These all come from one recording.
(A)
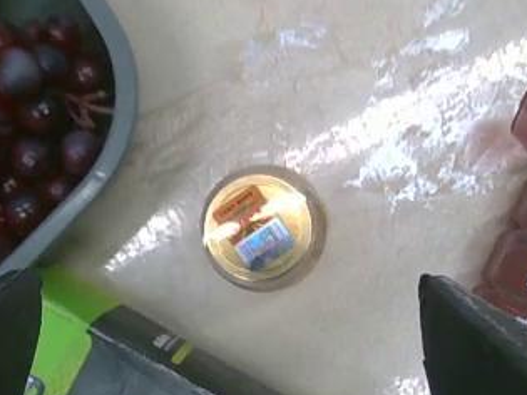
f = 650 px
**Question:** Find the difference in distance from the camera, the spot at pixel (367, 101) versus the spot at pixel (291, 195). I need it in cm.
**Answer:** 9.3 cm

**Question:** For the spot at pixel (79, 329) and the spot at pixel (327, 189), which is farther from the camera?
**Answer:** the spot at pixel (327, 189)

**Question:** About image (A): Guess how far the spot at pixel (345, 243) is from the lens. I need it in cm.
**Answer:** 31.3 cm

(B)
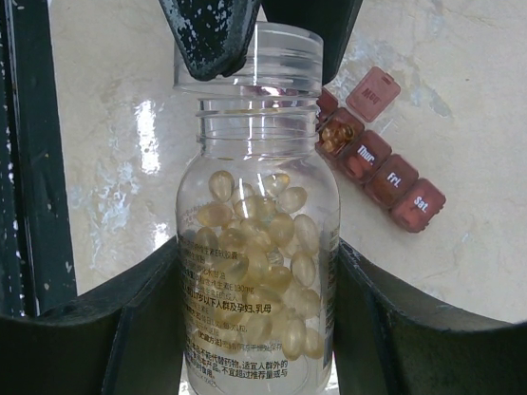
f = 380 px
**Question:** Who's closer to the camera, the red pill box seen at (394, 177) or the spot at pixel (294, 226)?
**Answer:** the spot at pixel (294, 226)

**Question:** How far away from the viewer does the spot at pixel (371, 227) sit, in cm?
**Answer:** 31.2 cm

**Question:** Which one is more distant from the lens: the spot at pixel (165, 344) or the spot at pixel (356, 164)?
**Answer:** the spot at pixel (356, 164)

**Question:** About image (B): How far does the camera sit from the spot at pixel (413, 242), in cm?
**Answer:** 31.1 cm

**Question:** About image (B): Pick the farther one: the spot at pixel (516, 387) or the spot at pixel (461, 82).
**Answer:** the spot at pixel (461, 82)

